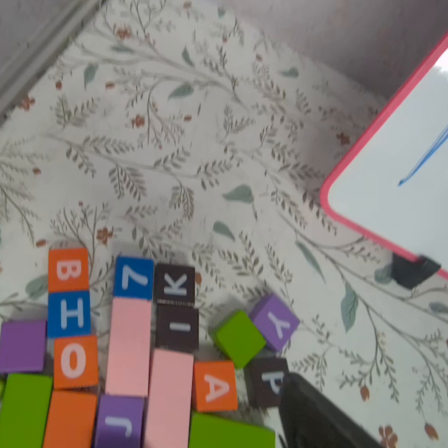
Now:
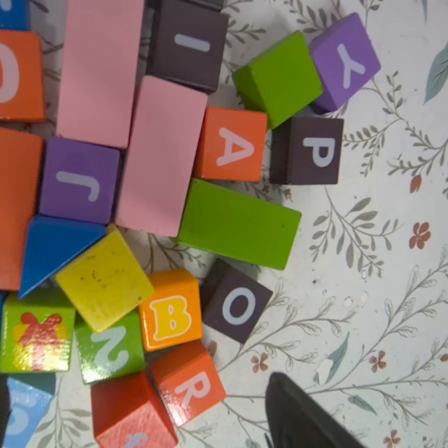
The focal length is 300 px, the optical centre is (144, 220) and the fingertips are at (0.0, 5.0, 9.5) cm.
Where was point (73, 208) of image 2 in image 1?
[116, 443]
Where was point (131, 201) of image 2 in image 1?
[152, 435]
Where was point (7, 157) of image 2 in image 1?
[77, 411]
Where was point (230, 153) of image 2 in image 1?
[213, 392]
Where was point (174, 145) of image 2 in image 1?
[177, 392]
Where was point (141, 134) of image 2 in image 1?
[156, 386]
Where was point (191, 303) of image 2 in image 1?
out of view
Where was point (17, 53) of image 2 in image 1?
[85, 347]
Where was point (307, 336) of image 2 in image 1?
out of view
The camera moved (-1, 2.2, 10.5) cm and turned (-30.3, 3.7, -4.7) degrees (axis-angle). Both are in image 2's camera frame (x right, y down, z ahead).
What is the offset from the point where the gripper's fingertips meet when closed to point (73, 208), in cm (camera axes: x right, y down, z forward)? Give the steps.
Same point in image 1: (116, 443)
Lens distortion: small, but non-square pixels can throw off triangulation
Estimated depth ~ 12.4 cm
Right of the camera = (x - centre x) * depth / focal length = (73 - 144) * 12.4 / 300 = -2.9 cm
Down from the camera = (y - centre y) * depth / focal length = (208 - 220) * 12.4 / 300 = -0.5 cm
Offset = (right, down, depth) - fingertips = (-2.9, -0.5, 12.4) - (0.0, 5.0, 9.5) = (-2.9, -5.5, 2.9) cm
If I closed now, would that point be between the fingertips? no
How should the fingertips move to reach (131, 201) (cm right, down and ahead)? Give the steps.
Same point in image 1: (152, 435)
Lens distortion: small, but non-square pixels can throw off triangulation
Estimated depth ~ 12.9 cm
Right of the camera = (x - centre x) * depth / focal length = (131 - 144) * 12.9 / 300 = -0.6 cm
Down from the camera = (y - centre y) * depth / focal length = (201 - 220) * 12.9 / 300 = -0.8 cm
Offset = (right, down, depth) - fingertips = (-0.6, -0.8, 12.9) - (0.0, 5.0, 9.5) = (-0.6, -5.8, 3.4) cm
If I closed now, would that point be between the fingertips? no
